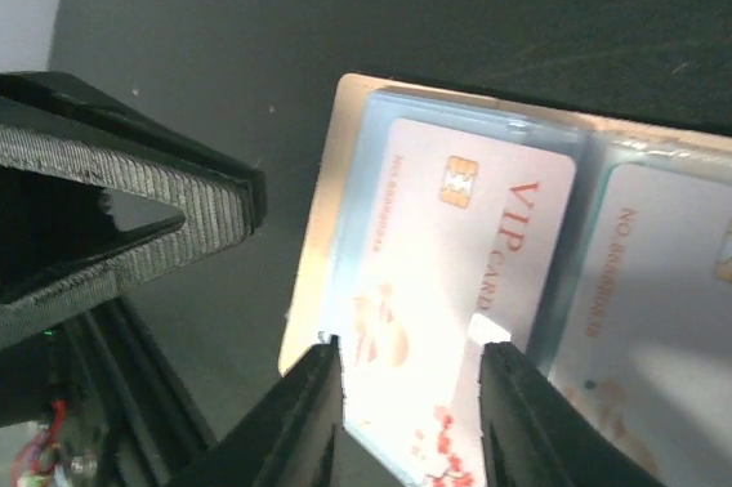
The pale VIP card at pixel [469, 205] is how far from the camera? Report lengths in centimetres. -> Its depth is about 12.3 cm.
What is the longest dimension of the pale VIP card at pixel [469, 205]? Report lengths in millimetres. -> Roughly 88 mm.
